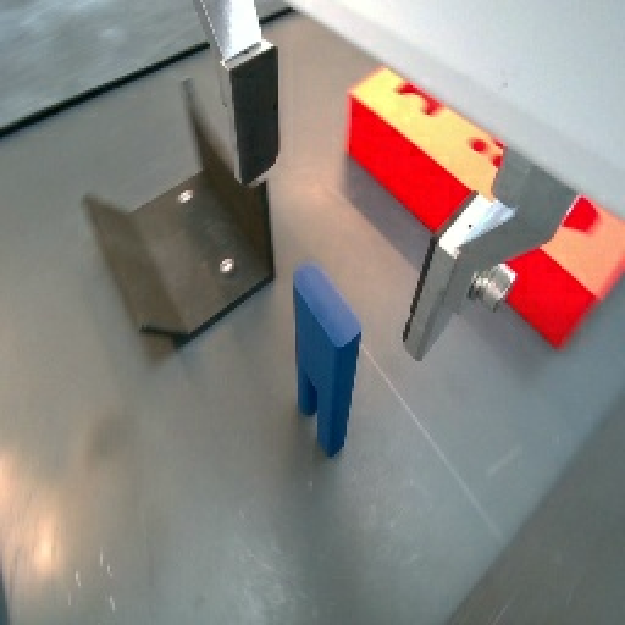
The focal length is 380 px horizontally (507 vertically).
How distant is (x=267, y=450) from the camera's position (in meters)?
0.25

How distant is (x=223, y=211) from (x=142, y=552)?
0.21 meters

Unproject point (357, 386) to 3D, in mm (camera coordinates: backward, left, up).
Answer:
(-269, -37, -38)

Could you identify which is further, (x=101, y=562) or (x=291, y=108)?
(x=291, y=108)

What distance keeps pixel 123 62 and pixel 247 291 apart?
11.73 inches

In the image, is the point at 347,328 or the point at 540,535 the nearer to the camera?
the point at 347,328

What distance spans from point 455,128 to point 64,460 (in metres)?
0.34

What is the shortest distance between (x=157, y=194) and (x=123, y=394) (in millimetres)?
157

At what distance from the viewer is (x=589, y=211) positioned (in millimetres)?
277

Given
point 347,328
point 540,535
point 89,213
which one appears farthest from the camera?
point 89,213

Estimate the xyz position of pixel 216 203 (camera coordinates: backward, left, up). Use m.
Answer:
(-0.340, 0.079, 0.074)

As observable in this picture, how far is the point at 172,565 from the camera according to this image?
219mm

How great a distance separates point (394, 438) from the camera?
0.25m

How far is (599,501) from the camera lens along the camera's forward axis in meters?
0.21

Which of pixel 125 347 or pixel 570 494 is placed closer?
pixel 570 494

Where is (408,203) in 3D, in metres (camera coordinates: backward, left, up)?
(-0.341, -0.092, 0.075)

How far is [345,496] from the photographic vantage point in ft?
0.77

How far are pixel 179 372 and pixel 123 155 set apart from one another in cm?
21.1

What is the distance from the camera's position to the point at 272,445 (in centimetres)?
25.0

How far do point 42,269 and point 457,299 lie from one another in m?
0.34

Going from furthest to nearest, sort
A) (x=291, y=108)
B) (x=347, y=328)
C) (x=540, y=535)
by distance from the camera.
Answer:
1. (x=291, y=108)
2. (x=540, y=535)
3. (x=347, y=328)

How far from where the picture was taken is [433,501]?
23.3 centimetres

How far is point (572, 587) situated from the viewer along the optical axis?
181 millimetres
